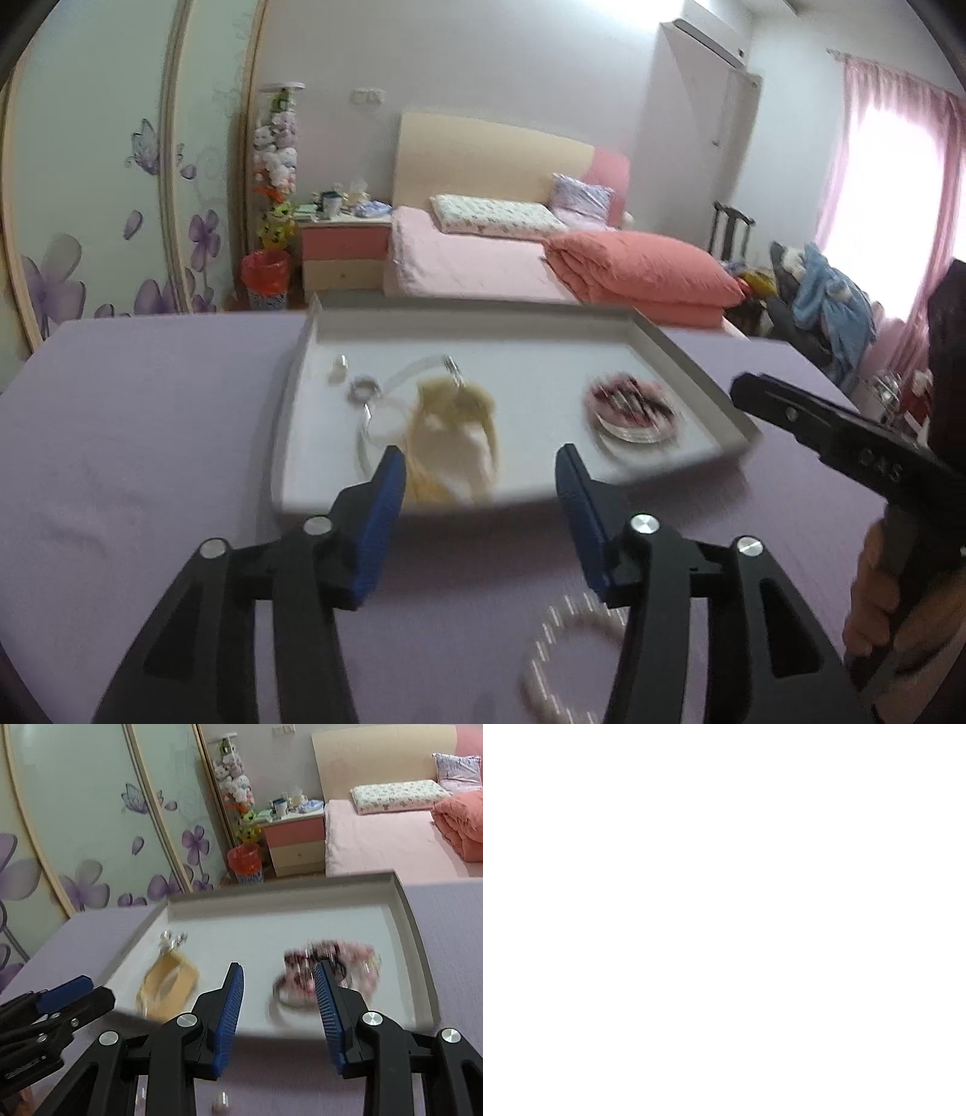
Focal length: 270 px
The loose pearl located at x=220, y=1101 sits 16.0 cm from the camera.
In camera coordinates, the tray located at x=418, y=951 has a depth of 17.3 cm.
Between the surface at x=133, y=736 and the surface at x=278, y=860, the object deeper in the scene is the surface at x=278, y=860.
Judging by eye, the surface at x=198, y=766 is 186.2 cm from the camera.
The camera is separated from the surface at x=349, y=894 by 30.1 cm.
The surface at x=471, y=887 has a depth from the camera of 24.1 cm.
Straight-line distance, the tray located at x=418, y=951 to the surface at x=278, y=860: 187.2 cm.
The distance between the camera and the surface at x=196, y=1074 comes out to 7.0 cm.
